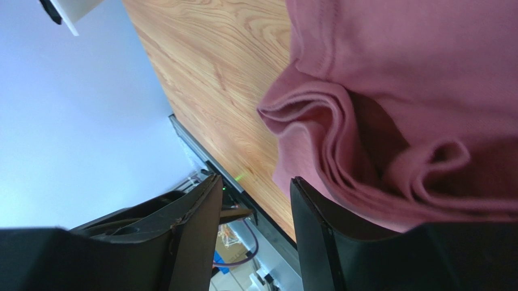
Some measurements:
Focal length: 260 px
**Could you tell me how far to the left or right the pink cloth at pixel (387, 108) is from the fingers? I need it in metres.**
Right: 0.071 m.

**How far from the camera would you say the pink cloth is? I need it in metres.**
Around 0.139 m.

